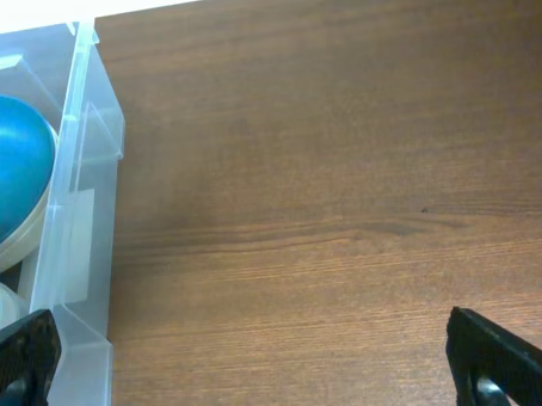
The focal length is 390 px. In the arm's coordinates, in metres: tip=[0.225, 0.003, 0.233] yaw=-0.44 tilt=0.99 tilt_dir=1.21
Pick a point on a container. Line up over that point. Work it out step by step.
Container: at (36, 65)
Where the gripper would land: (281, 400)
Error right in the image ≈ -0.246 m
Error up in the image ≈ 0.313 m
Image right, in the arm's axes = (cos(yaw), sin(yaw)) = (cos(-0.44), sin(-0.44)) = (0.905, -0.426)
Image up, in the arm's axes = (-sin(yaw), cos(yaw)) = (0.426, 0.905)
Move = error right · image right + error up · image up = -0.246 · (0.905, -0.426) + 0.313 · (0.426, 0.905) = (-0.089, 0.388) m
New position = tip + move = (0.225, 0.003) + (-0.089, 0.388) = (0.136, 0.391) m
Length of the move = √((-0.089)² + 0.388²) = 0.398 m
Lined up before the move (within 0.02 m)? 0.398 ≥ 0.02, so no
